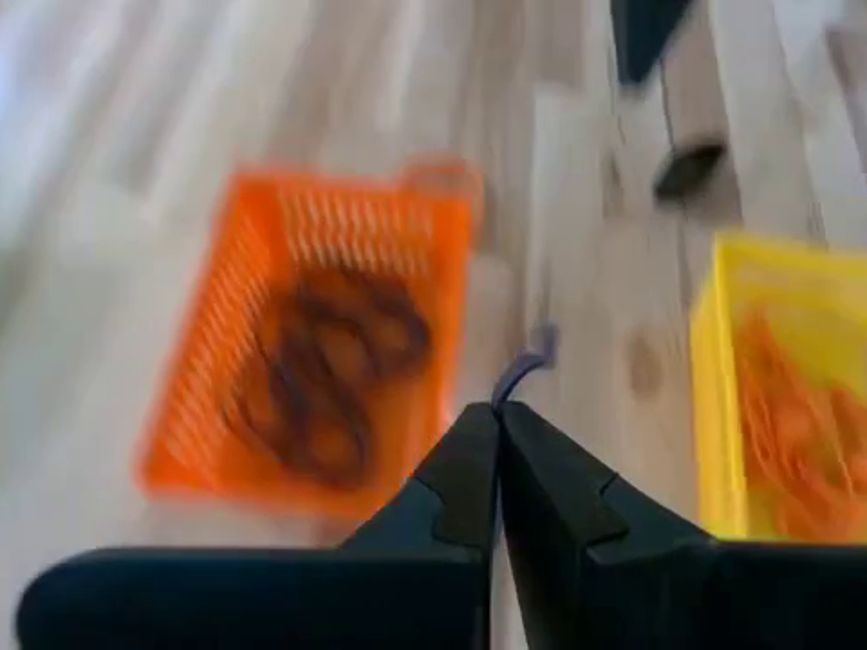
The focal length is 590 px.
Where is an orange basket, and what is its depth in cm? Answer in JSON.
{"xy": [307, 222], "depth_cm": 29.5}
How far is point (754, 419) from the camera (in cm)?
27.1
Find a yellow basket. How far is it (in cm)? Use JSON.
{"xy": [862, 309], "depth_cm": 29.7}
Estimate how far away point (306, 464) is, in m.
0.264
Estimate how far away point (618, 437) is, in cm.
28.6
